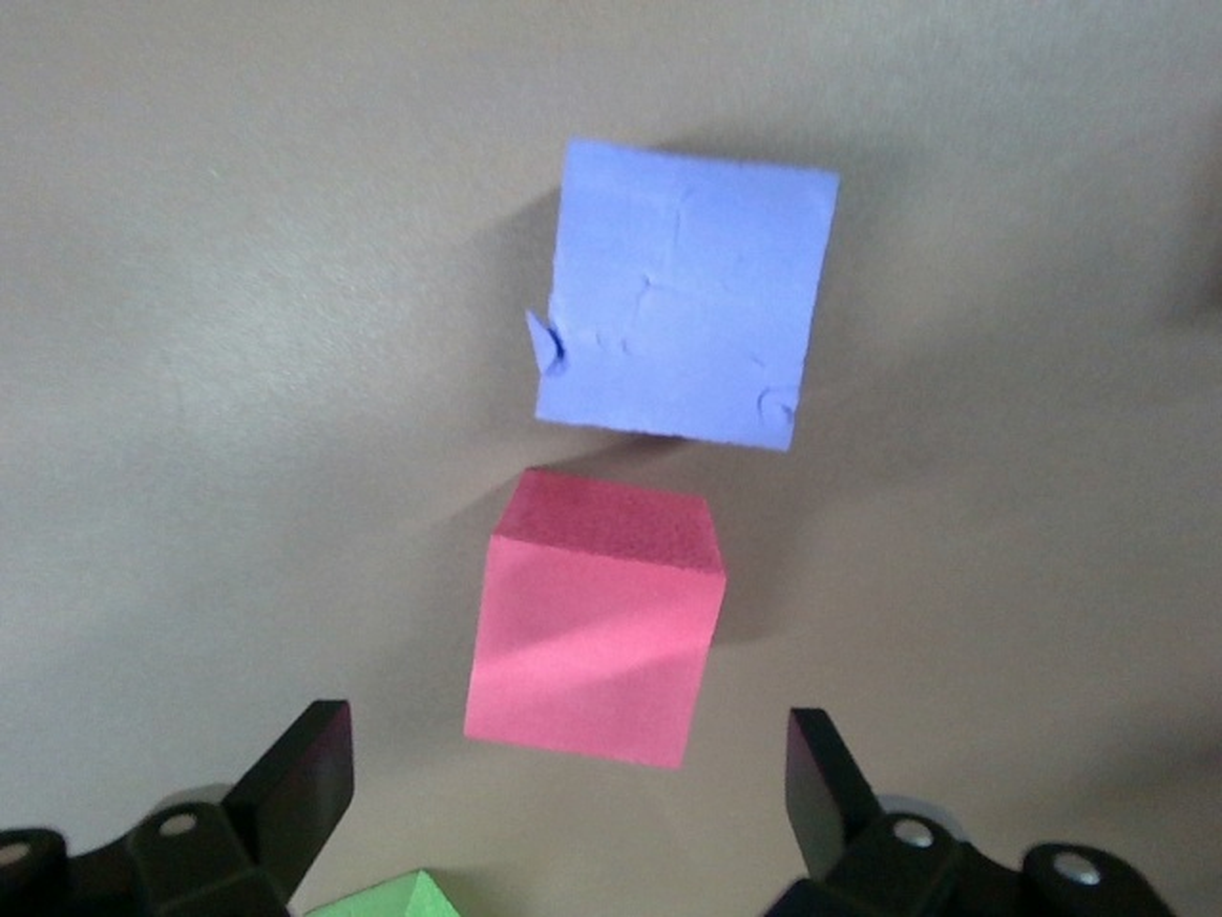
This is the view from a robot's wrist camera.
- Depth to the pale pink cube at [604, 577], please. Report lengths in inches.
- 7.2 in.
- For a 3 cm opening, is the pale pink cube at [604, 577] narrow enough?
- No.
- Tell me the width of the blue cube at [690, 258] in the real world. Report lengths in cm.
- 5.7 cm.
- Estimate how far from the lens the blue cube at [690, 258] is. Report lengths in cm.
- 16.1 cm.
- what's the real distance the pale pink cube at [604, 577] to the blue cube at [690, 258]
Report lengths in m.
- 0.078 m.
